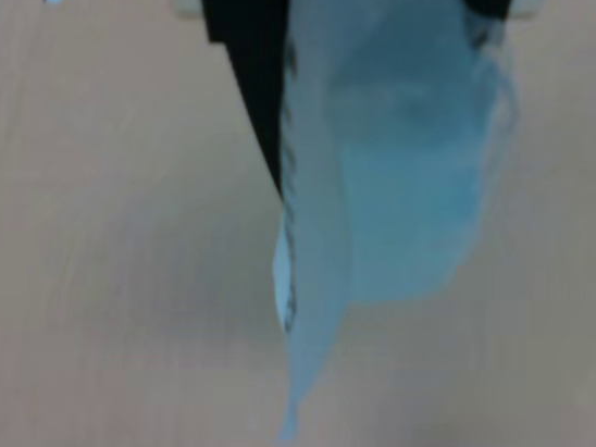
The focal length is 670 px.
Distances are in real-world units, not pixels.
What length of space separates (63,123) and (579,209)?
0.659ft

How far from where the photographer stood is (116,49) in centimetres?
28.9

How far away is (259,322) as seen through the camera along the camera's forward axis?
0.226 meters

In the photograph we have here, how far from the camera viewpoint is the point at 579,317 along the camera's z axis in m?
0.230

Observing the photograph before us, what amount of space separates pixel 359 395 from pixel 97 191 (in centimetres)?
12.0

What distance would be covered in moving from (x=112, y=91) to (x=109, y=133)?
22 millimetres

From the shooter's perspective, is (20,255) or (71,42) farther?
(71,42)

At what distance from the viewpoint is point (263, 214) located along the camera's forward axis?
0.248m

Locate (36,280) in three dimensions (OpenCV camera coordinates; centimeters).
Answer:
(-8.8, 1.9, 23.2)

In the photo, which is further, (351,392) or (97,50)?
(97,50)

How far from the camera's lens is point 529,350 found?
22.3cm

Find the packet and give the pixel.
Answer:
[383,190]

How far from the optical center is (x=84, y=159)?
0.259m

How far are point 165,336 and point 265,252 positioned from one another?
45 millimetres

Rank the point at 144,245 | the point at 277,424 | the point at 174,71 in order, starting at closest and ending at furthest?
the point at 277,424, the point at 144,245, the point at 174,71

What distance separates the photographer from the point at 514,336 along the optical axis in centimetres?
22.6

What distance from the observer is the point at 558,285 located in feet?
0.772

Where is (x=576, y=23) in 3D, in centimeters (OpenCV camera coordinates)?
(12.7, -9.1, 30.3)
